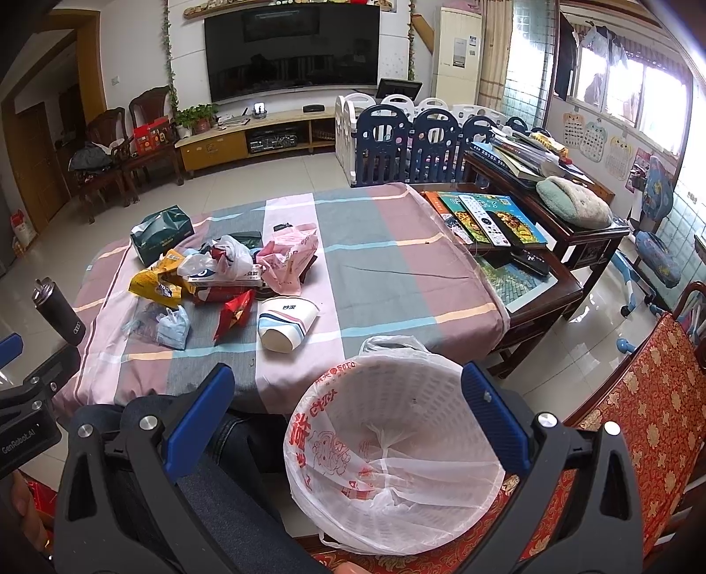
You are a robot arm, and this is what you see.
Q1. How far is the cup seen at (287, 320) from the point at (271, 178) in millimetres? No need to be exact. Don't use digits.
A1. one thousand nine hundred thirty-seven millimetres

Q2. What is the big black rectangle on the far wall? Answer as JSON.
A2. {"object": "television"}

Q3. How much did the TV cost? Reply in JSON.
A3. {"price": null, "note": "can't tell from the photo"}

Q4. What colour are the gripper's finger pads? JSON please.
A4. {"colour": "blue"}

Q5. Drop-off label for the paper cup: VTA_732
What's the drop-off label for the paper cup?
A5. VTA_732

